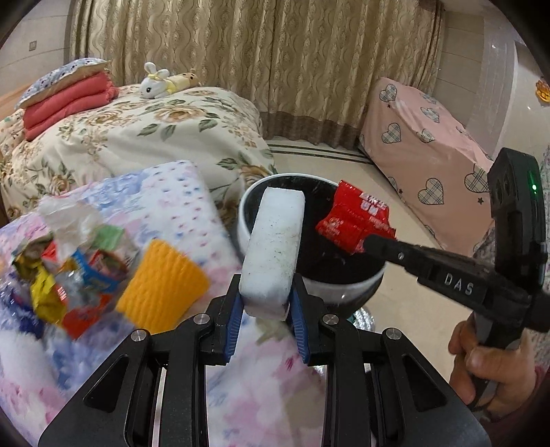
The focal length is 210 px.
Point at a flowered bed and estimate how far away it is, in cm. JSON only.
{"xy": [138, 138], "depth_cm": 56.1}
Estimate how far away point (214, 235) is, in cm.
25.9
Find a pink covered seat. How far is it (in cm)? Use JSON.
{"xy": [423, 165], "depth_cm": 109.0}
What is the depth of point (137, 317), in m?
0.134
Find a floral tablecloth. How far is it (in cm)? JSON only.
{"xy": [268, 389], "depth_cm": 13.9}
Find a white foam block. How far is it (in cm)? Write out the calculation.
Pixel: (273, 251)
Edges: (247, 248), (297, 258)
Size in the image = sqrt((297 - 247)**2 + (258 - 248)**2) = 51 px
Real size ~ 2.7 cm
Distance = focal length * real size / size in the image = 210 * 2.7 / 51 = 11.1 cm
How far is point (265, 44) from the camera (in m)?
1.164
